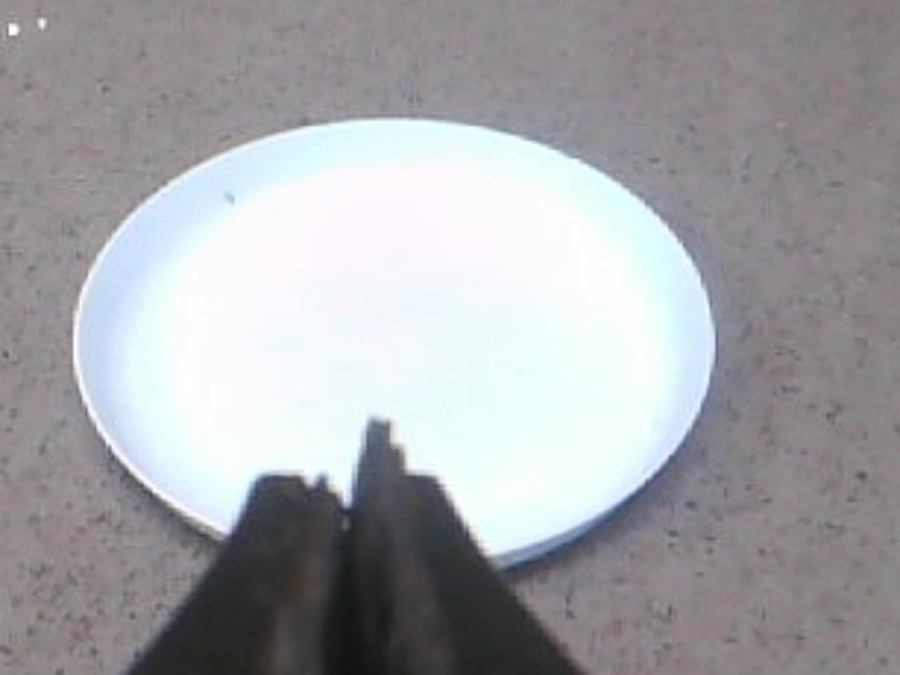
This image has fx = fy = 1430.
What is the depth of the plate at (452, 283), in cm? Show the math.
Real size ≈ 18.1 cm
Edges: (79, 301), (709, 366)
Size in the image = √((709 - 79)² + (366 - 301)²) = 633 px
Depth = focal length · real size / size in the image = 1430 · 18.1 / 633 = 40.9 cm
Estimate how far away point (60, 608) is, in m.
0.364
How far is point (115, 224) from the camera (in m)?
0.478
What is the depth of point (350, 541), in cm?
12.0
